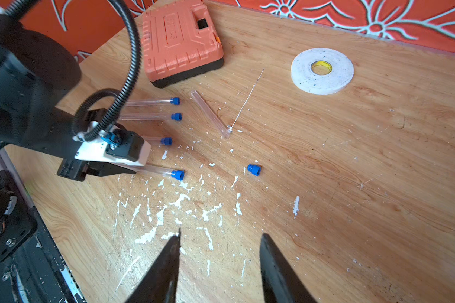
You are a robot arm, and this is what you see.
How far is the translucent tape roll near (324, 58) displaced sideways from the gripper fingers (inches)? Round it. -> 9 in right.
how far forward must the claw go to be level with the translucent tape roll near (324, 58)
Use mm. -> Around 381 mm forward.
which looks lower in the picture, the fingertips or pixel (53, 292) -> In the picture, pixel (53, 292) appears lower than the fingertips.
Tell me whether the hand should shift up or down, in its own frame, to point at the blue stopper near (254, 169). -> For pointing at the blue stopper near (254, 169), the required vertical shift in gripper coordinates is down.
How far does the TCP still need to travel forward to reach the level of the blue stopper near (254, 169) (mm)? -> The blue stopper near (254, 169) is 196 mm ahead.
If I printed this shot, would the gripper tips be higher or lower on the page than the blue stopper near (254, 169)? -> In the shot, the gripper tips appear lower than the blue stopper near (254, 169).
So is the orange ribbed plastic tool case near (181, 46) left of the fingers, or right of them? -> It's left for the orange ribbed plastic tool case near (181, 46).
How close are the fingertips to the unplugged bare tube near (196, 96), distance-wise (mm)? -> It measures 366 mm.
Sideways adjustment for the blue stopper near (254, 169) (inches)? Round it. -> It's 2 in right.
